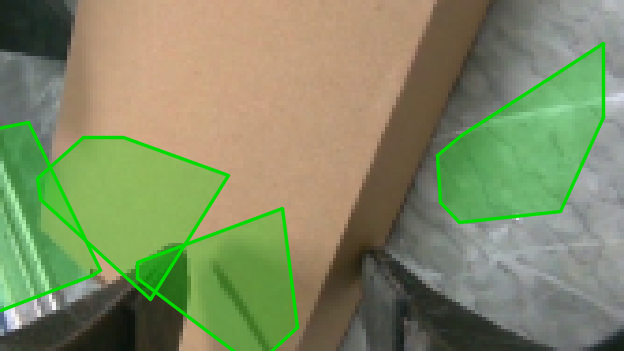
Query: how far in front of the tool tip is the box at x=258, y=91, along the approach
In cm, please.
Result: around 2.8 cm
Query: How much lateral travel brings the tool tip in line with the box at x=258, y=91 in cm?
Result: left 0.7 cm
